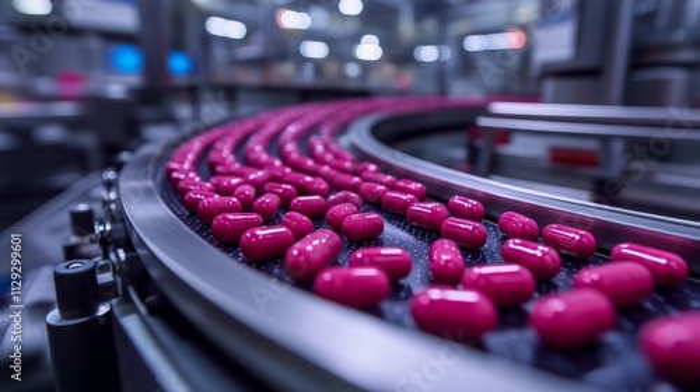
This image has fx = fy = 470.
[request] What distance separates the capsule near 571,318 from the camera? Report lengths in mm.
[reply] ~89 mm
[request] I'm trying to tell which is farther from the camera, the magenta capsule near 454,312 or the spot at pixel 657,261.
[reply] The spot at pixel 657,261
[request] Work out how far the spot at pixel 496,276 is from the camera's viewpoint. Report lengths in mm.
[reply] ~105 mm
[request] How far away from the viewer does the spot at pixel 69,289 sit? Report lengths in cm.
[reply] ~11.5 cm
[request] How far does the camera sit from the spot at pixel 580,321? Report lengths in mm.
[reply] ~89 mm
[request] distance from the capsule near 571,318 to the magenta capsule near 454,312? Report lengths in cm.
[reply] ~2.2 cm
